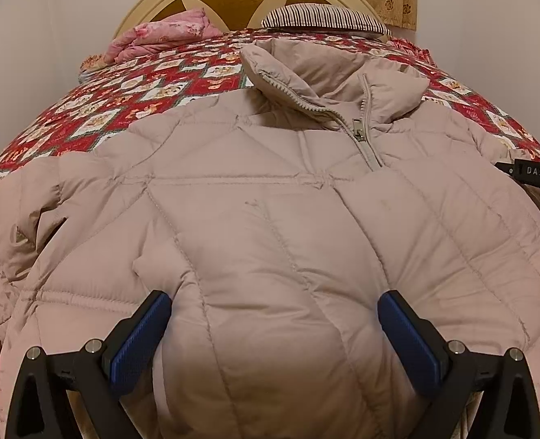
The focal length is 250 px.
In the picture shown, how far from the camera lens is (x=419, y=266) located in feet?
0.328

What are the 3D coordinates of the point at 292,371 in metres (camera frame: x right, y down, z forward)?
(0.007, 0.050, 0.071)

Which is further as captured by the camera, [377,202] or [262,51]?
[262,51]

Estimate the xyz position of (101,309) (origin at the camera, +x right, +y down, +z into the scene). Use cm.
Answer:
(-7.2, 3.8, 8.5)

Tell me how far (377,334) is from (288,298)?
0.038 m

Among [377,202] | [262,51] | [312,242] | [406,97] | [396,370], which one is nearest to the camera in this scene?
[396,370]

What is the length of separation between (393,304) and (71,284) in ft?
0.466

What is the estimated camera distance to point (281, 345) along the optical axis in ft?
0.249

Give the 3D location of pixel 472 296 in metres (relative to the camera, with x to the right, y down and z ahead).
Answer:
(0.090, 0.034, 0.081)

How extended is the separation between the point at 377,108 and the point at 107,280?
0.852 ft

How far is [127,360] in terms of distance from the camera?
62 millimetres

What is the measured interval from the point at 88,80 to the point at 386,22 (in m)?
1.684

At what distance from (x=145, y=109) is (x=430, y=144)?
37.2 centimetres

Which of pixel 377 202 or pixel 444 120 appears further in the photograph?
pixel 444 120

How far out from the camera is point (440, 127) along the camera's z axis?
0.721ft

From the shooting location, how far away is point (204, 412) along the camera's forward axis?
0.066 metres

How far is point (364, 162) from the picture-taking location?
0.565 ft

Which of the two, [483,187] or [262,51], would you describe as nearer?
[483,187]

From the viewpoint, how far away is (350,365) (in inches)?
2.93

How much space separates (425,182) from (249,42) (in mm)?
884

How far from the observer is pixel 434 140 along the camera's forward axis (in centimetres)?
20.0

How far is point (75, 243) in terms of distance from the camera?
10.9 cm

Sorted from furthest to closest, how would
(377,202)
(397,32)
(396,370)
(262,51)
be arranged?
1. (397,32)
2. (262,51)
3. (377,202)
4. (396,370)
